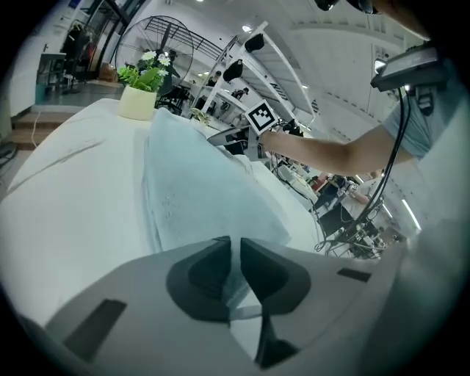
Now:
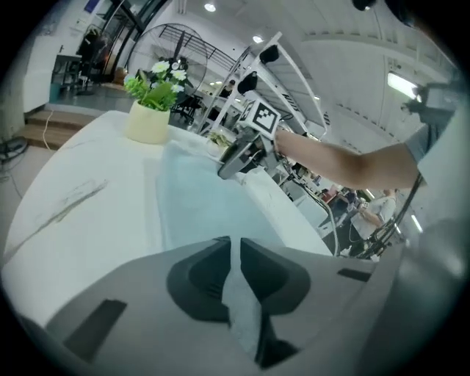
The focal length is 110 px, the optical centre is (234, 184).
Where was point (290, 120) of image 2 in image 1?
[278, 107]
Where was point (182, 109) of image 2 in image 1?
[170, 101]
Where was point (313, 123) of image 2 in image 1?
[301, 110]
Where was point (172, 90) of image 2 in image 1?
[159, 74]
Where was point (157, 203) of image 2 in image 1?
[143, 154]
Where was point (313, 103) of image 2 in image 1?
[300, 90]
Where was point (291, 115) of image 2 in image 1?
[279, 103]
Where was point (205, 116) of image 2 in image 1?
[193, 106]
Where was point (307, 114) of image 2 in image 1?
[295, 102]
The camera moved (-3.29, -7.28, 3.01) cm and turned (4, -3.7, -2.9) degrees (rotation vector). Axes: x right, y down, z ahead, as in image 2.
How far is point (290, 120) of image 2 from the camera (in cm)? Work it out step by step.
In image 1: (278, 107)
Lens distortion: too large to triangulate
Depth ≈ 168.7 cm
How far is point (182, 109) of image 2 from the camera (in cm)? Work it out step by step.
In image 1: (170, 101)
Lens distortion: too large to triangulate
Depth ≈ 200.9 cm
